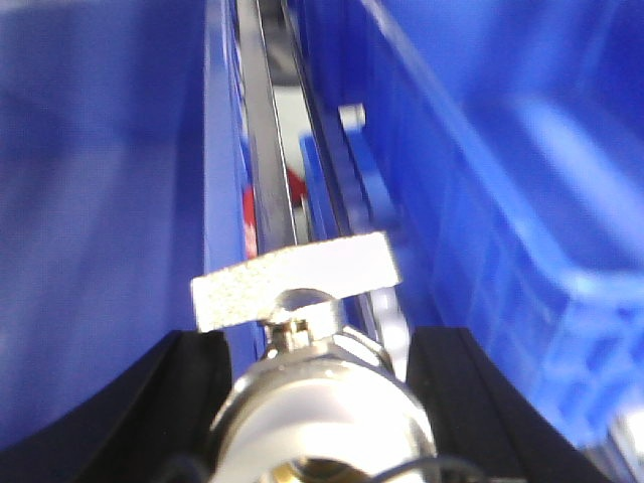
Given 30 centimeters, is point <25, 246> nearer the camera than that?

No

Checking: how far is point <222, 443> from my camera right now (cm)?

Approximately 9.3 centimeters

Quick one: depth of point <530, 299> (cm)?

Approximately 25.5 centimeters

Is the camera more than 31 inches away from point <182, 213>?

No

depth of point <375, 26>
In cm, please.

Approximately 46.6 centimeters

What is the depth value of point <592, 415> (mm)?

Approximately 302 millimeters

